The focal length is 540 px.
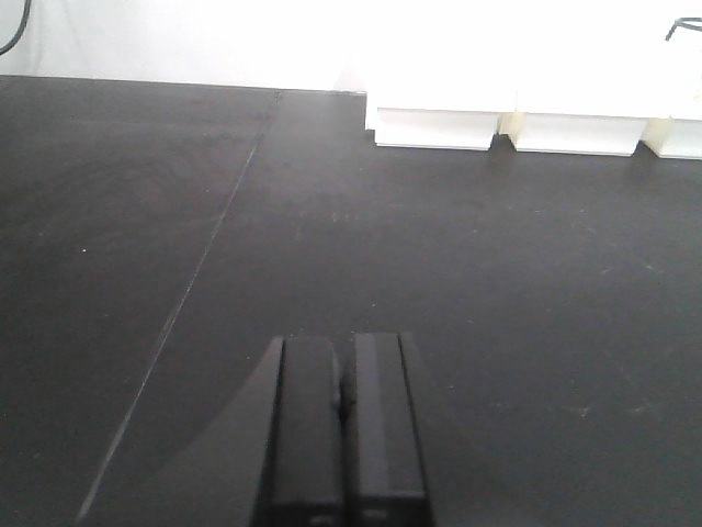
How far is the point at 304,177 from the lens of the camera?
0.55m

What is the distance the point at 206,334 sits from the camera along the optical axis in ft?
1.15

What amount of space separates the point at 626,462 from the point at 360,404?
25.3 cm

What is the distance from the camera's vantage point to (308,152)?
602 millimetres

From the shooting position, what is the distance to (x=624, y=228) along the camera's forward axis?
1.563ft

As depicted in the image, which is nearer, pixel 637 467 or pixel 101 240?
pixel 637 467

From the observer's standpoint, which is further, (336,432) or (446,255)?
(446,255)

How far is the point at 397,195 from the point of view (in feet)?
1.70

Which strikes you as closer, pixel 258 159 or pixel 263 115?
pixel 258 159

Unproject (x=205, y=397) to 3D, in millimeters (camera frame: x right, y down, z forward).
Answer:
(-75, 89, 305)

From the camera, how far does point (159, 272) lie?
40.4 centimetres

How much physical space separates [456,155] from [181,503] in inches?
22.56

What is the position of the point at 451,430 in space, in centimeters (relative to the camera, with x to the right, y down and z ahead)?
(1.7, 2.9, 8.2)

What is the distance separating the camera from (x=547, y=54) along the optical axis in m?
0.74

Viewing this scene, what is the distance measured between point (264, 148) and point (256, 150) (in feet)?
0.03

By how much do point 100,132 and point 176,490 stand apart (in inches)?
25.16

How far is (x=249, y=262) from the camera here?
41.7 cm

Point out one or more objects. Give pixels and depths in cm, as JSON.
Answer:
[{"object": "black table", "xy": [461, 242], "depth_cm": 45.2}]
